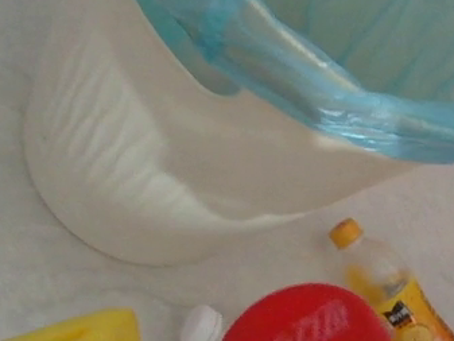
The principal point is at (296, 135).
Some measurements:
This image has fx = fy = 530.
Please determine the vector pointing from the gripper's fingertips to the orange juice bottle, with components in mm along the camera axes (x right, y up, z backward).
(78, -100, -423)

